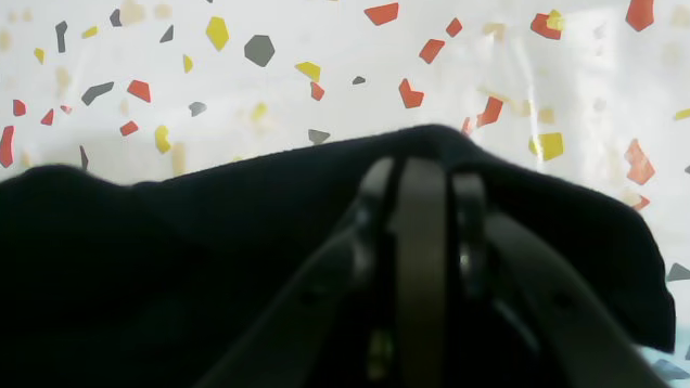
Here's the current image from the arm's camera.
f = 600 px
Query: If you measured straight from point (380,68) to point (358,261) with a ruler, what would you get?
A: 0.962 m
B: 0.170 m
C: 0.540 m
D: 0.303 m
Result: B
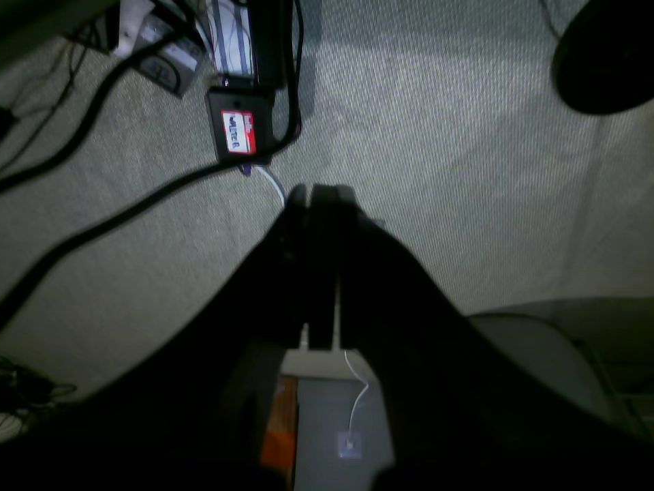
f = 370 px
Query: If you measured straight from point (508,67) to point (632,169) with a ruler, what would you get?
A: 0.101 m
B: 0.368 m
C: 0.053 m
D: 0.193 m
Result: B
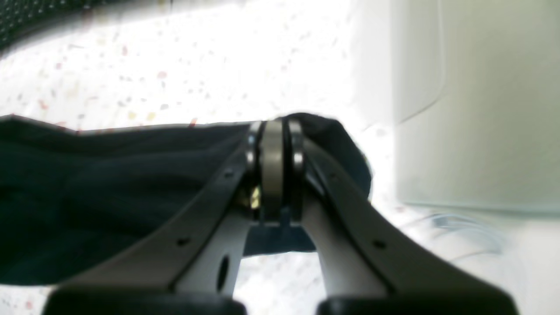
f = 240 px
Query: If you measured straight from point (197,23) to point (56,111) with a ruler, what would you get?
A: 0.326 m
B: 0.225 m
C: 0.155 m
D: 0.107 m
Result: B
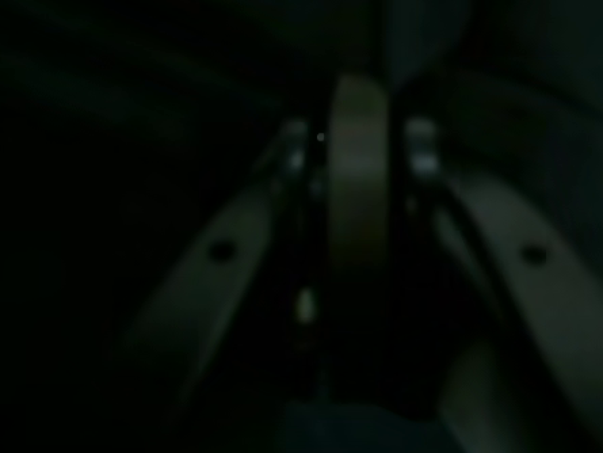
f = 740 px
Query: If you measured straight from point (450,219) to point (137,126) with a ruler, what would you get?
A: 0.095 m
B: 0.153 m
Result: A
